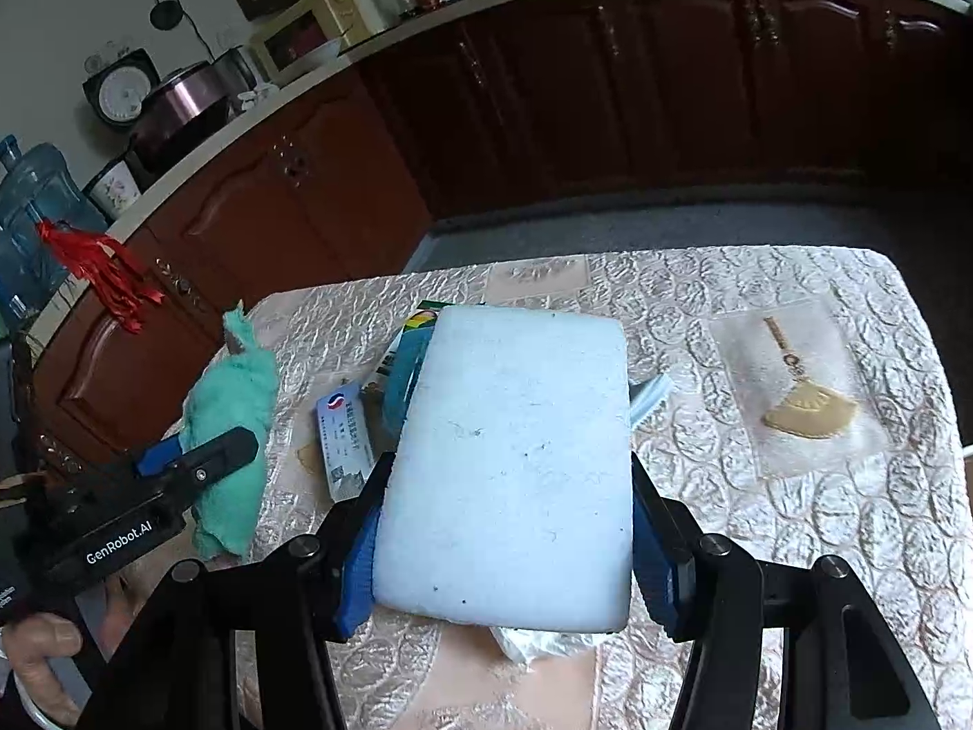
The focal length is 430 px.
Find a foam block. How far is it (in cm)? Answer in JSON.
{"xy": [506, 514], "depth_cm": 8.8}
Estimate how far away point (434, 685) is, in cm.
19.1
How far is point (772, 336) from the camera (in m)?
0.264
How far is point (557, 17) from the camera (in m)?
0.859
